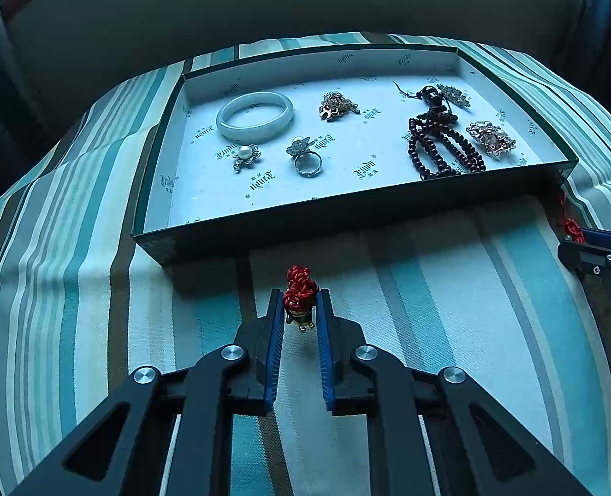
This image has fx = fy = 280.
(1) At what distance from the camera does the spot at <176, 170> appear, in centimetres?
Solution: Approximately 20.3 cm.
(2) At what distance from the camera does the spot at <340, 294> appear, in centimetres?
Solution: Maybe 14.7 cm.
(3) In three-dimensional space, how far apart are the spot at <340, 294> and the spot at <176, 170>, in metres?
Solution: Roughly 0.158 m in a straight line.
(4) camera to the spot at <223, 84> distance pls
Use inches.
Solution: Somewhere near 9.9 in.
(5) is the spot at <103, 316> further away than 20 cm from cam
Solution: no
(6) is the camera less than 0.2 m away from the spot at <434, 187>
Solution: yes
